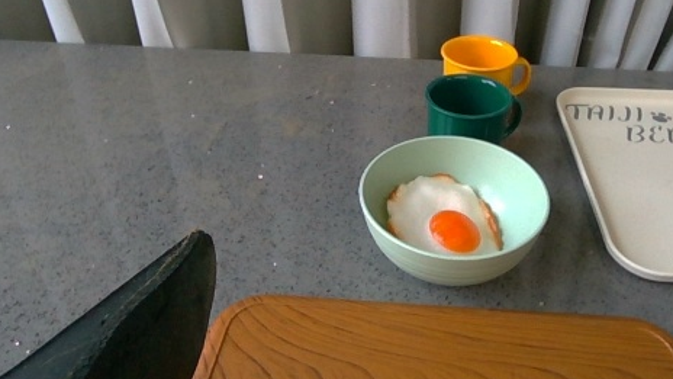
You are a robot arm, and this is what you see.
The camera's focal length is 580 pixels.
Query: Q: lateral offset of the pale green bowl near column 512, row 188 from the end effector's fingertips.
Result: right by 3.3 in
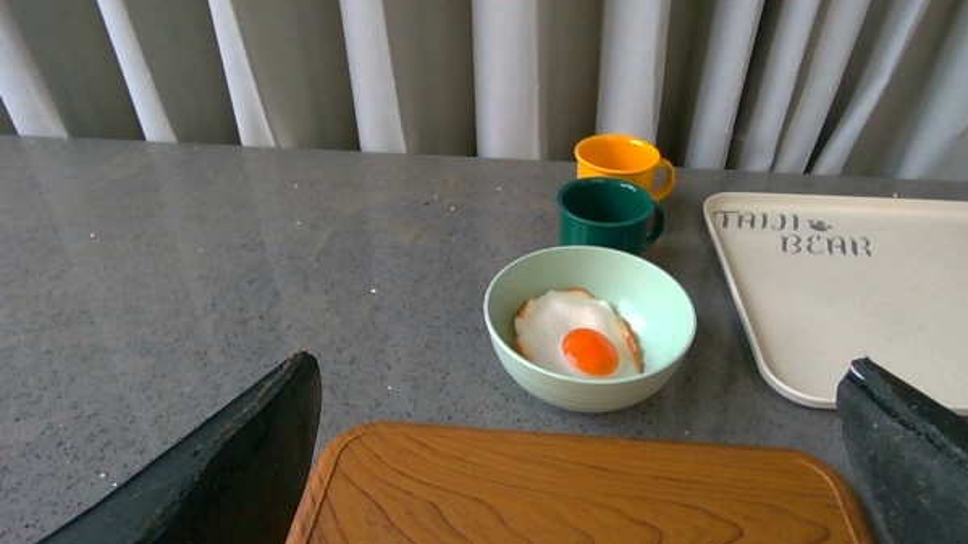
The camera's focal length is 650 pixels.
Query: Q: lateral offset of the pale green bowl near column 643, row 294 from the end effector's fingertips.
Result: right by 3.1 in
